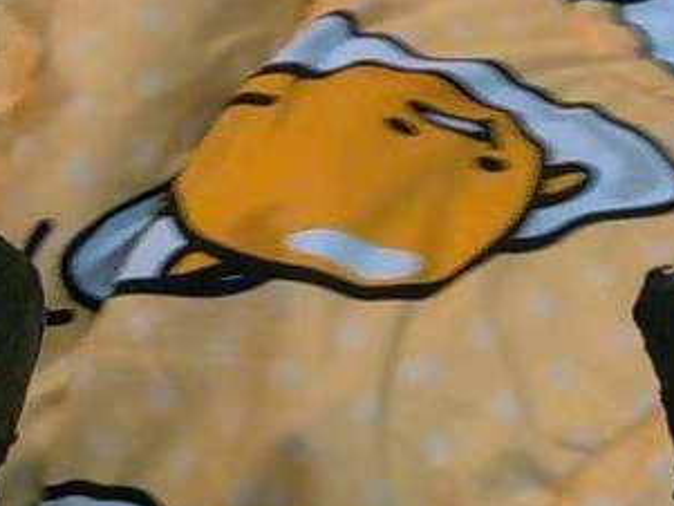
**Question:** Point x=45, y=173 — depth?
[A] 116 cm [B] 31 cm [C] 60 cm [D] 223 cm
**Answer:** B

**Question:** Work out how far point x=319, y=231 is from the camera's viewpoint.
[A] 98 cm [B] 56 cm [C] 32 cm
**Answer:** C

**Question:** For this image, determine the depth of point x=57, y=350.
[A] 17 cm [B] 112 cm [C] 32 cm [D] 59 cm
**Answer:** C

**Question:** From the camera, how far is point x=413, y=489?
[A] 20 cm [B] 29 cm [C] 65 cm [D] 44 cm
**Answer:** B

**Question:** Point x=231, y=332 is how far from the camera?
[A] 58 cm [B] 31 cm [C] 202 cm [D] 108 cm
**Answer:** B

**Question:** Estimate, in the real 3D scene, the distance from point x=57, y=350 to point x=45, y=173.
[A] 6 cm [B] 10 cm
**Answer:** A

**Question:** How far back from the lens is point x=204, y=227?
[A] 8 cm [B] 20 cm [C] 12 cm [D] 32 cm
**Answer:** D

